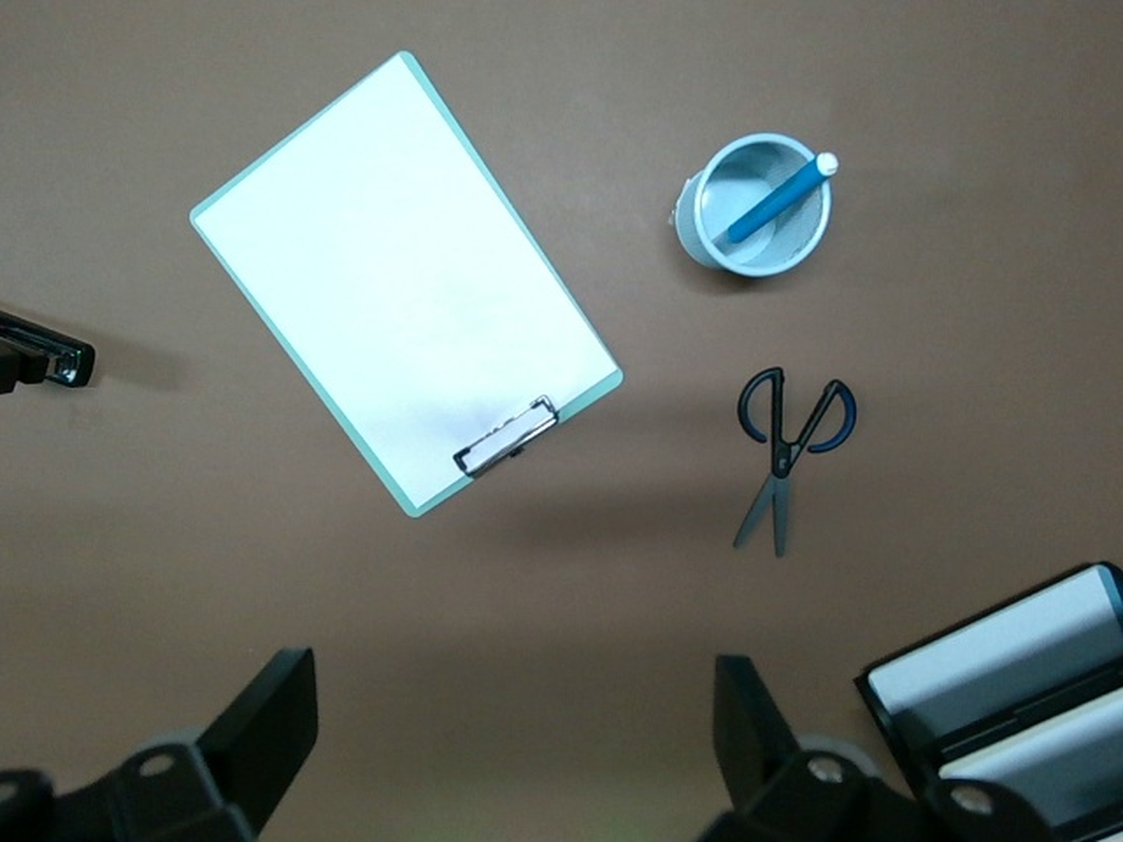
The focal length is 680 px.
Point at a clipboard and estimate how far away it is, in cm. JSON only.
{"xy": [397, 274], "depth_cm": 54.9}
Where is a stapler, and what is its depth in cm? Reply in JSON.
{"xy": [44, 349], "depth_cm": 55.1}
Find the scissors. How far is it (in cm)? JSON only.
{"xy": [779, 442], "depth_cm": 57.0}
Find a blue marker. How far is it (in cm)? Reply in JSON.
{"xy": [772, 202], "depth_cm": 46.0}
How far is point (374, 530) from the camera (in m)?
0.594
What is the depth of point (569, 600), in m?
0.603
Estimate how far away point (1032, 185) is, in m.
0.529
